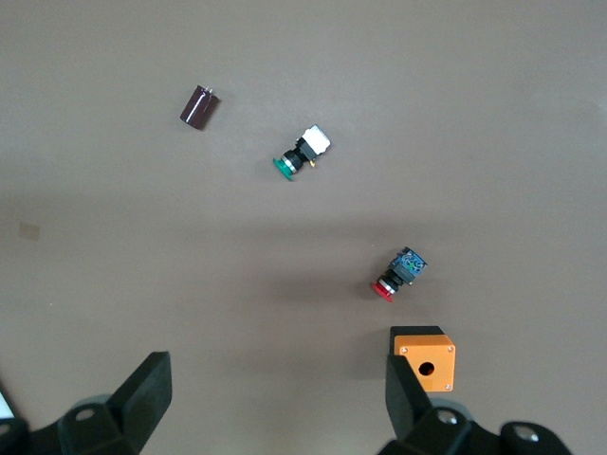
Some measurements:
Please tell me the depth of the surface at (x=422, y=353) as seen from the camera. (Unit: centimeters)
Around 50.0 cm
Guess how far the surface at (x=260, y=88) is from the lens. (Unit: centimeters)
Around 49.9 cm
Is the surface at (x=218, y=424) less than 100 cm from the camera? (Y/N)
Y
